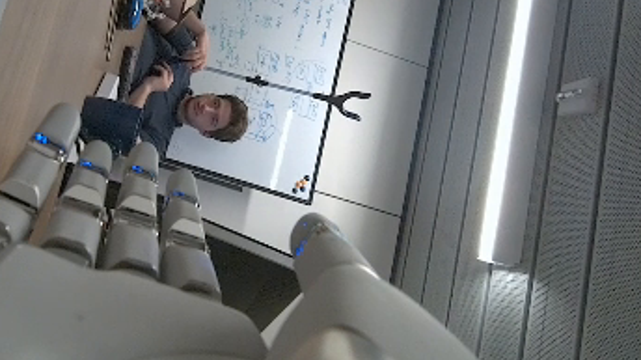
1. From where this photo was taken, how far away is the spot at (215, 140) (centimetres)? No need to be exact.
It's about 196 centimetres away.
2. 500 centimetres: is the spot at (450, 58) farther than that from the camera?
no
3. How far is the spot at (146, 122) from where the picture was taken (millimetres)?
I'd estimate 1577 millimetres.
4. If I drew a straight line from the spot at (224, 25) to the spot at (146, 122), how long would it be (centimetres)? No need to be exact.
roughly 71 centimetres
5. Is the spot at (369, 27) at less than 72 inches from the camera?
no
